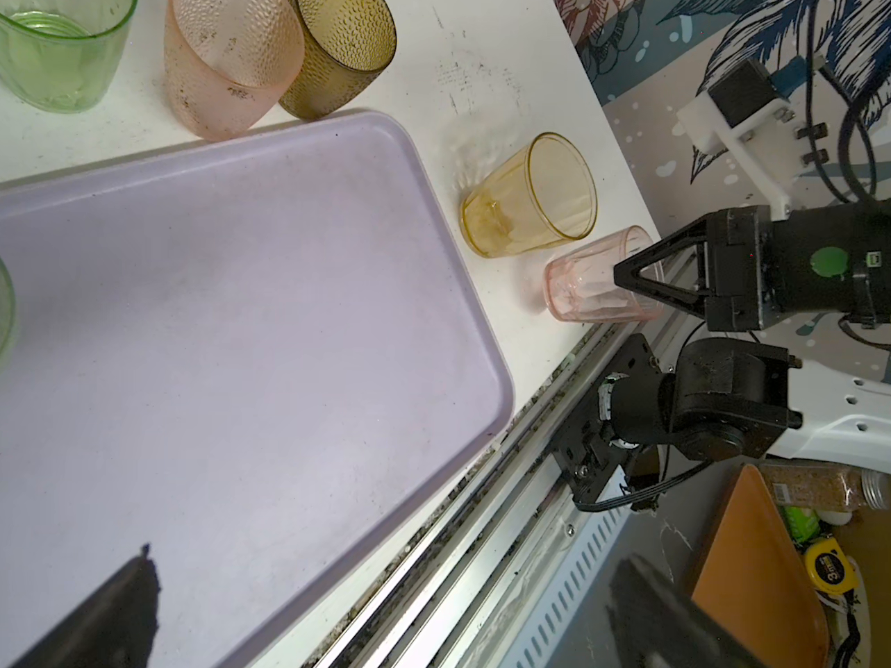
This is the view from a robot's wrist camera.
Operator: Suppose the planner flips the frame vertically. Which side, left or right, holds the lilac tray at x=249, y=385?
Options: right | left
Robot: left
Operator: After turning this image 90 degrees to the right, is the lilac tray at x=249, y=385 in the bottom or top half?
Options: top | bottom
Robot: top
